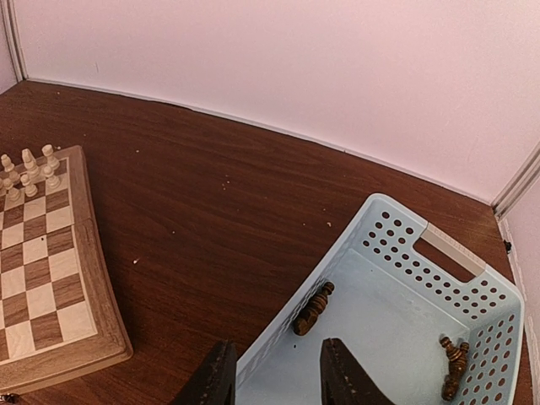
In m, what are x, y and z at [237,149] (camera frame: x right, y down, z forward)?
(-0.053, -0.073, 0.409)

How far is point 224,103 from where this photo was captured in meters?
0.484

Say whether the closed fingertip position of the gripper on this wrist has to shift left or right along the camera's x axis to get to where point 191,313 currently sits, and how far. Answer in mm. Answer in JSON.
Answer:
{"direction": "left", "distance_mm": 77}

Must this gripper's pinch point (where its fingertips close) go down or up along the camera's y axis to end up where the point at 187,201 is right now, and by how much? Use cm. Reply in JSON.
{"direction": "up", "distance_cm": 5.3}

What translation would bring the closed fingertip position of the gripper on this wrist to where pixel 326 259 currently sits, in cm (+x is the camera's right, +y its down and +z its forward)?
(3.8, -1.0, 11.6)

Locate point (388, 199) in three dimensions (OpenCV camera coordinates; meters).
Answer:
(0.112, -0.001, 0.266)

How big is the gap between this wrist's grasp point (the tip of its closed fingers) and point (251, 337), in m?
0.161

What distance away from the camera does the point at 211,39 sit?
40.5cm

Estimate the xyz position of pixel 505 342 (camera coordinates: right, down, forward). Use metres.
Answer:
(0.219, 0.134, 0.185)

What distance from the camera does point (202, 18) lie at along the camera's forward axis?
1.252 ft

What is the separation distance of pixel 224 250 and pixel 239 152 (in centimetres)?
16.5

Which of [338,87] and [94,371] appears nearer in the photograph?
[94,371]

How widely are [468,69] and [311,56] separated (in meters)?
0.248

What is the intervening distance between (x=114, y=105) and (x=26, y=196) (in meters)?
0.254

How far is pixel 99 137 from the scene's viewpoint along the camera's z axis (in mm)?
379

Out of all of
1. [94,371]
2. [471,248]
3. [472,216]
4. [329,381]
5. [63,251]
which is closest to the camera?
[329,381]

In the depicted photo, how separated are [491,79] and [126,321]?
1.879 ft

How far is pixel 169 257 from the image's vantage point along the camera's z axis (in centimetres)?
27.5

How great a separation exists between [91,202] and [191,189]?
0.124 metres

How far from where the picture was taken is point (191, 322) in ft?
0.771

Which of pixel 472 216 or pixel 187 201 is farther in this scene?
pixel 472 216

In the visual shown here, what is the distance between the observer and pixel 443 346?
0.242 metres

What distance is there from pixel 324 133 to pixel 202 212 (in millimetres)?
268

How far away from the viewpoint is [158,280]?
0.256 metres

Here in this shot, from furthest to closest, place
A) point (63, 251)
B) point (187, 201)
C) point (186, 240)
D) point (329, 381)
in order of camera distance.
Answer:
1. point (187, 201)
2. point (186, 240)
3. point (63, 251)
4. point (329, 381)

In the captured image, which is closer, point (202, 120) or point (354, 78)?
point (354, 78)

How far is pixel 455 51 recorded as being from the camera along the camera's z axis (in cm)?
32.5
